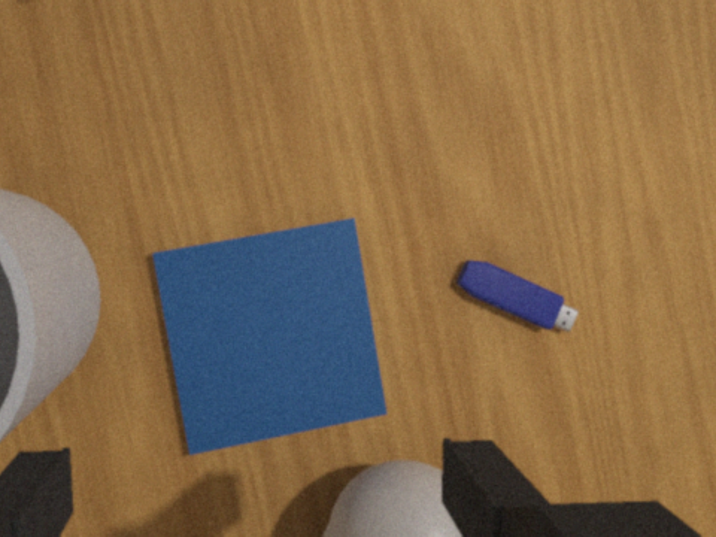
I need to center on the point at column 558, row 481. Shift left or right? Right
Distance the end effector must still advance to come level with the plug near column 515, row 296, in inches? Around 3.1 inches
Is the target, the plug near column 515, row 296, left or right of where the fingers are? Right
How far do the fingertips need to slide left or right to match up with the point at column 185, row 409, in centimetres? 2.3 centimetres left
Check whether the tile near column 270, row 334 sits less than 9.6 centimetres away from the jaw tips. Yes
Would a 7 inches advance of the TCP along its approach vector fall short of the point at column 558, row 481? No
